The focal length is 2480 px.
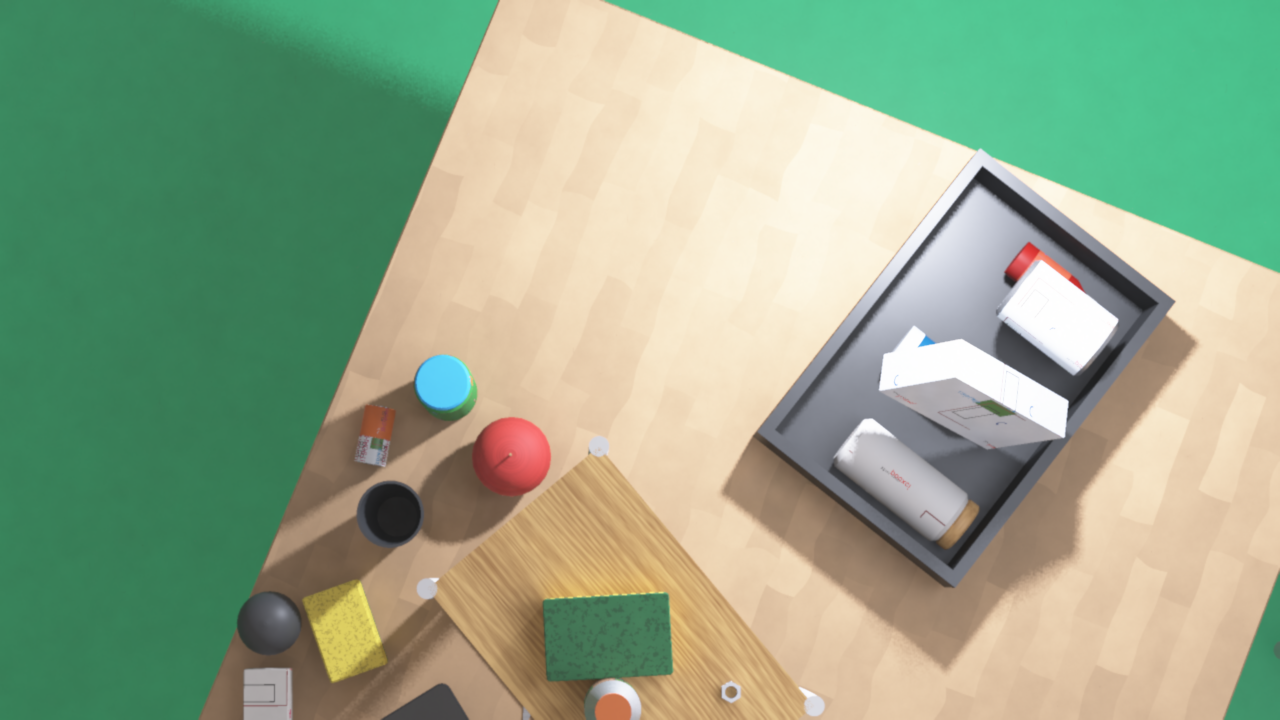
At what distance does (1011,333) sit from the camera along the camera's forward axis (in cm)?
265.5

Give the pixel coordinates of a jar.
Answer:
[906, 484]

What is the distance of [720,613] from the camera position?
215.7 cm

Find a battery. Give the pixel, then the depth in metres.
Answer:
(375, 435), 2.598 metres

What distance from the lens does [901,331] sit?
2.652 meters

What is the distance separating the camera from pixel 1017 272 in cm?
262.5

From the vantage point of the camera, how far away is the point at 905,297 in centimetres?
265.6

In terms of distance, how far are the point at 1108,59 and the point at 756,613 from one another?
1307mm

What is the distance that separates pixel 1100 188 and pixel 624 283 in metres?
1.147

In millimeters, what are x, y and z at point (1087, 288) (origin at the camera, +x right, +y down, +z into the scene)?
(481, -77, 2662)

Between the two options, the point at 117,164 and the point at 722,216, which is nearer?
the point at 722,216

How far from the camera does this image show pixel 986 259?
2662mm

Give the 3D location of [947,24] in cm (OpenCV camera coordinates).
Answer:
(44.4, -48.5, 357.6)

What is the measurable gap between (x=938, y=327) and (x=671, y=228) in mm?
305

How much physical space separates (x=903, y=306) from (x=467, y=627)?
0.725 m

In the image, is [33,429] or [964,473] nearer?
[964,473]

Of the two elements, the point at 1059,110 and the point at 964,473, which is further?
the point at 1059,110

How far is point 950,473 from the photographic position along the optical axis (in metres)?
2.640

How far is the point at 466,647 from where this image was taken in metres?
2.614
